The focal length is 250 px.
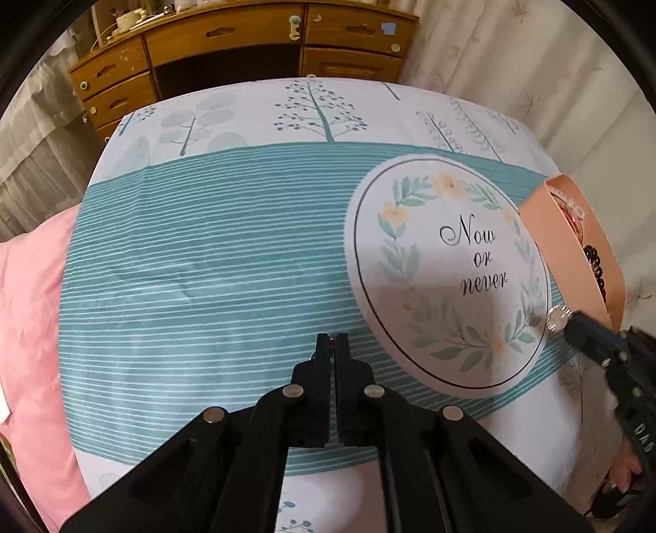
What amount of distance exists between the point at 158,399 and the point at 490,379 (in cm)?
21.1

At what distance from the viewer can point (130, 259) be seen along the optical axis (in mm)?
135

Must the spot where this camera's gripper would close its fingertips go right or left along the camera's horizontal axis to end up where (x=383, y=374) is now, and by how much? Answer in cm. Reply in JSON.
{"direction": "right", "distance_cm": 3.2}

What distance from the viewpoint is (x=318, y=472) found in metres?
0.108

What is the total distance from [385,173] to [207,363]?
18.2cm

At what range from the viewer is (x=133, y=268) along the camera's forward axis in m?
0.133

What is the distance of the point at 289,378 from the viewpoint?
126 millimetres

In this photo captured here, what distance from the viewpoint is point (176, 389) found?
0.373 ft

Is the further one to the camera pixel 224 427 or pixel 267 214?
pixel 267 214

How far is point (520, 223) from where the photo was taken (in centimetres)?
19.1

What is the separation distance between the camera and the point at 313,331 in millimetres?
136

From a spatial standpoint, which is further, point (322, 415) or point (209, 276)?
point (209, 276)

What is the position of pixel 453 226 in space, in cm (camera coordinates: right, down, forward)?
(9.7, -3.9, 17.4)

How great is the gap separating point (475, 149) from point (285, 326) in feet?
0.887

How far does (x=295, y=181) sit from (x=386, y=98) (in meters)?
0.176

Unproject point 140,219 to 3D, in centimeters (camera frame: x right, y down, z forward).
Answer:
(-13.7, -4.3, 14.5)

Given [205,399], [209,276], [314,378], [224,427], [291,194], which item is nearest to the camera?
[224,427]

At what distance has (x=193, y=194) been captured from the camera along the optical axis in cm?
15.7

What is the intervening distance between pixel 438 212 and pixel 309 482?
0.662ft

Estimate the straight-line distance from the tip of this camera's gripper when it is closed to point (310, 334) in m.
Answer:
0.010

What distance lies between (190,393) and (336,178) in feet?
0.559

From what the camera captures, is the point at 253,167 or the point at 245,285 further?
the point at 253,167

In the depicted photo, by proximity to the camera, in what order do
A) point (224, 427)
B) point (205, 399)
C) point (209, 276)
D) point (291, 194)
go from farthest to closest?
point (291, 194)
point (209, 276)
point (205, 399)
point (224, 427)

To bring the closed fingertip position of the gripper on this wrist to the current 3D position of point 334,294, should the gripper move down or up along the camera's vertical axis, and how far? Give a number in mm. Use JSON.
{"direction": "up", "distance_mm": 25}

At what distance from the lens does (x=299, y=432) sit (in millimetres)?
69

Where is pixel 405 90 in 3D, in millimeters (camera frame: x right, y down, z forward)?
(102, -244, 250)

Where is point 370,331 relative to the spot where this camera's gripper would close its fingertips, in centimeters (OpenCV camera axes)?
(2.5, -0.5, 0.9)
